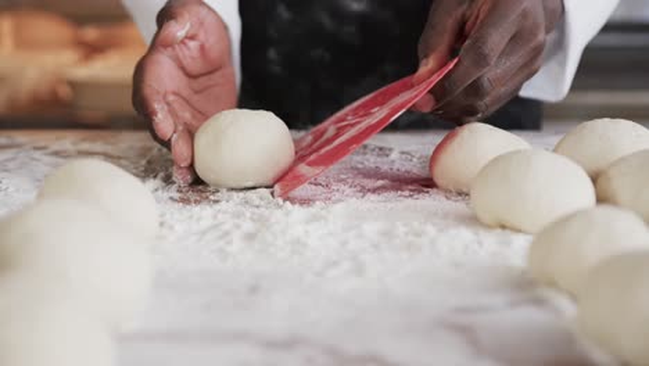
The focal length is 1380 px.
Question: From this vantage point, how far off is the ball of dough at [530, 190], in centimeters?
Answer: Looks like 76.5 centimeters.

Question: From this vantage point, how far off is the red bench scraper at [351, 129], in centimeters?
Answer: Looks like 88.0 centimeters.

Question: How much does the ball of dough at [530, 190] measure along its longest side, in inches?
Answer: Maybe 2.6 inches.

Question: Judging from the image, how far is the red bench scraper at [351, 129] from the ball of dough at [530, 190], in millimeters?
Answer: Approximately 156 millimeters.

